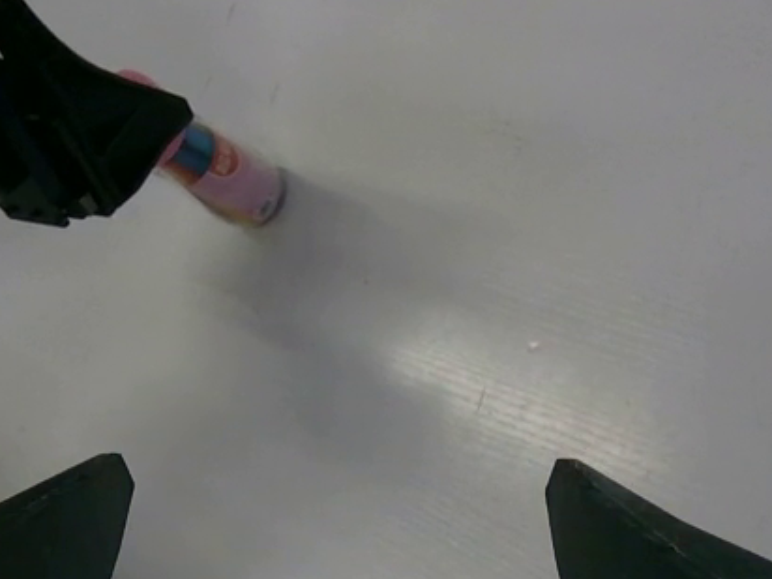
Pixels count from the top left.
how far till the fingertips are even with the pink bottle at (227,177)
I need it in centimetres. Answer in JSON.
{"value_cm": 28.0}
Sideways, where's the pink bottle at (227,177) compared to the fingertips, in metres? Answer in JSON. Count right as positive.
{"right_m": -0.074}
